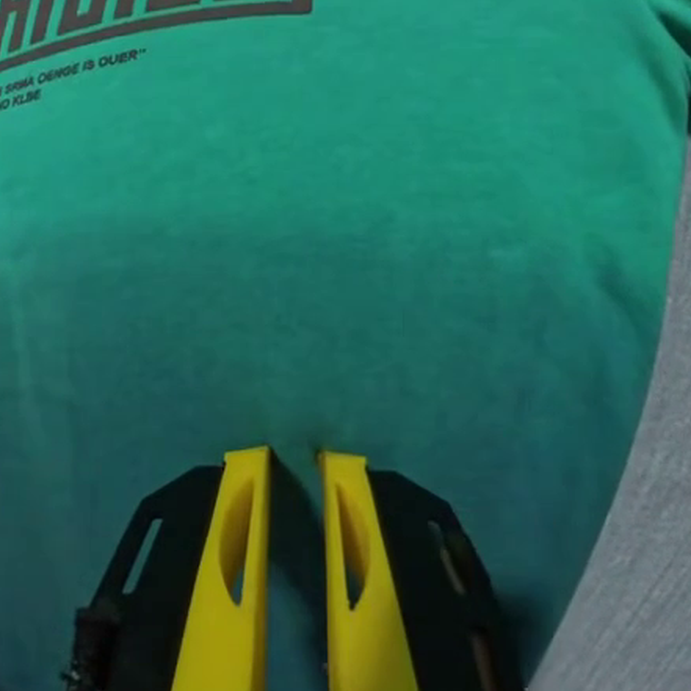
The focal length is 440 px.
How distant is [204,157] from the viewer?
0.557 ft

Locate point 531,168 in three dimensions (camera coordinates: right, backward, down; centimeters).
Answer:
(7.4, -16.5, -7.4)

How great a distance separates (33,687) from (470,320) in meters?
0.375

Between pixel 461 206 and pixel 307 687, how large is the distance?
0.255 metres

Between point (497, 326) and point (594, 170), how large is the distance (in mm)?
80

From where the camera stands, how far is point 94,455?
0.180 meters

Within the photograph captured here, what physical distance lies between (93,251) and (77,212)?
21 mm

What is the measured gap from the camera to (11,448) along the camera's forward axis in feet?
0.596

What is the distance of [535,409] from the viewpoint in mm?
172

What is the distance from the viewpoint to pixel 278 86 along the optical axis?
0.545ft

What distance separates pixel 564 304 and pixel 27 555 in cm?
30.3

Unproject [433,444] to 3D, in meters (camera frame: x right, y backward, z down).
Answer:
(0.037, -0.175, 0.039)

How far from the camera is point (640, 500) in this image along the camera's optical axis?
175 mm

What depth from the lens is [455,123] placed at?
0.165 meters

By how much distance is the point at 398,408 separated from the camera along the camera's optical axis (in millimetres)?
174

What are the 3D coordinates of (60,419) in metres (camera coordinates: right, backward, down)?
(-0.137, -0.180, 0.028)

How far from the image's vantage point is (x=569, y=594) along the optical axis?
0.180 m

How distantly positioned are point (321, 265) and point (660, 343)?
149 millimetres
